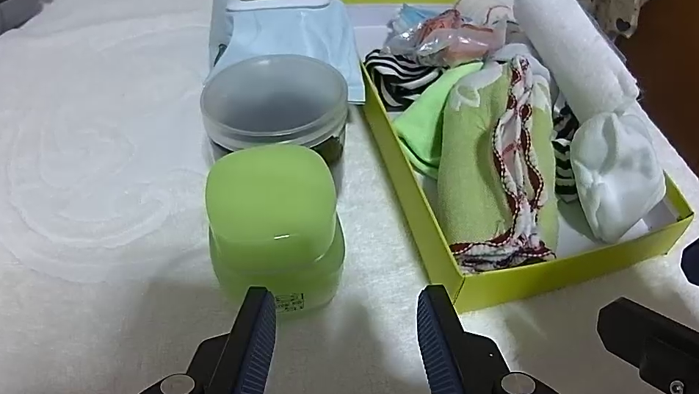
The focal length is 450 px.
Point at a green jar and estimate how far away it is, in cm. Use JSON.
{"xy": [277, 234], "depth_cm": 14.9}
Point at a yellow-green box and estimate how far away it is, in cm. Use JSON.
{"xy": [497, 287], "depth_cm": 17.7}
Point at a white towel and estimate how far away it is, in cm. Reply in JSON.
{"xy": [591, 74], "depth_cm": 22.0}
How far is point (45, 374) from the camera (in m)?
0.15
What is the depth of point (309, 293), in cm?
17.2
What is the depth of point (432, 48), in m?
0.24
